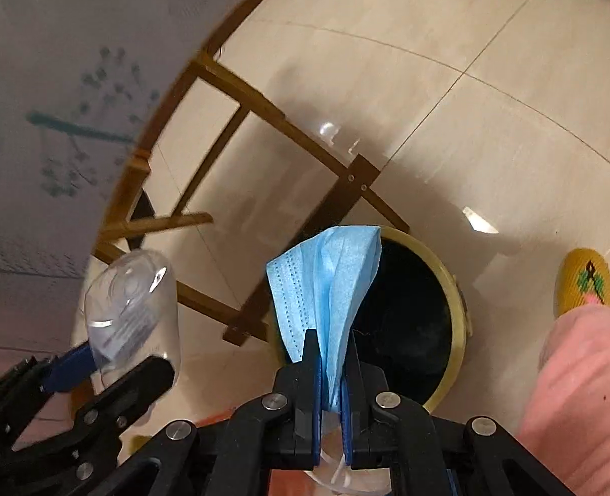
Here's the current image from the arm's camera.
Looking through the camera, the spot at pixel 353,424 is about 71 millimetres away.
The z-distance from the camera to the spot at pixel 492,146 is 532 millimetres.
Seen from the camera, the spot at pixel 520,234 lies at a depth of 475 millimetres.
The distance between the lens and the spot at pixel 552,301 is 416 millimetres.
The range offset of the spot at pixel 539,416 beyond the spot at pixel 94,99 is 139 millimetres.
The depth of the spot at pixel 89,226 is 169 millimetres.
The distance of the spot at pixel 94,99 from the spot at pixel 539,416 is about 511 millimetres.
